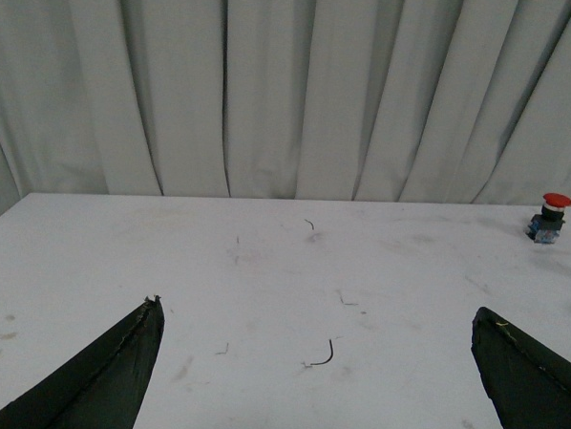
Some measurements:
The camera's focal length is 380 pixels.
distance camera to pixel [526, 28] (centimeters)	53.2
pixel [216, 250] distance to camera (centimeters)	55.6
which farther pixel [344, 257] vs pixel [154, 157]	pixel [154, 157]
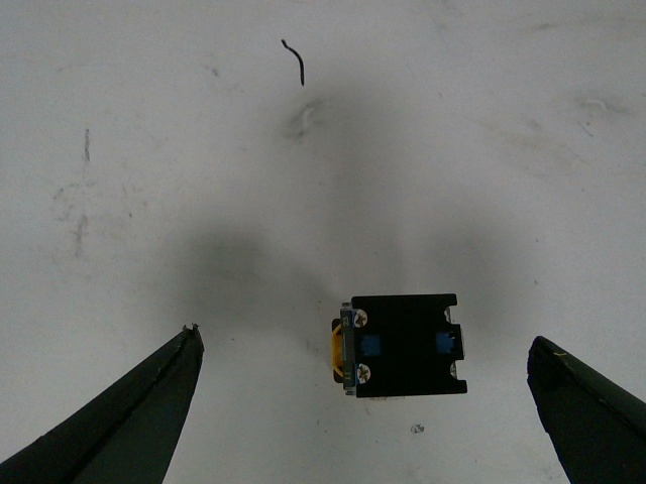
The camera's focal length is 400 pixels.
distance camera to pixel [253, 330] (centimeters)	18.9
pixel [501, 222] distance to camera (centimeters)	20.8
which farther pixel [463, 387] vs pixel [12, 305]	pixel [12, 305]
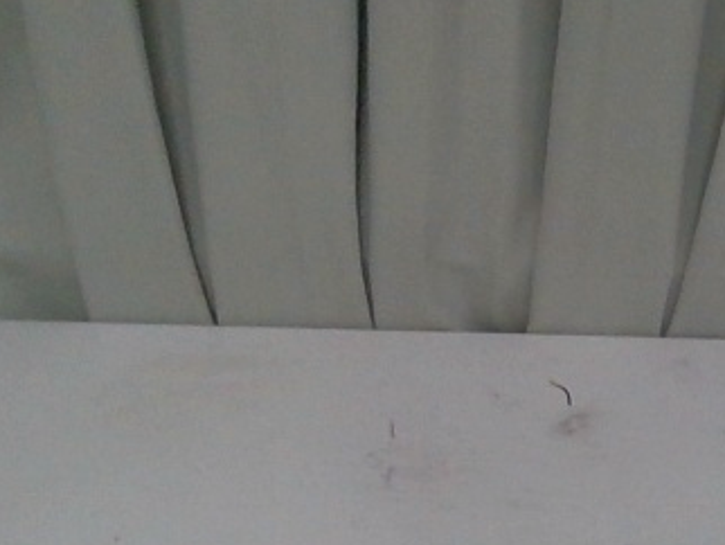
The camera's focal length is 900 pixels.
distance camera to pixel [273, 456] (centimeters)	55.8
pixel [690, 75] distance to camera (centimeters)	56.7
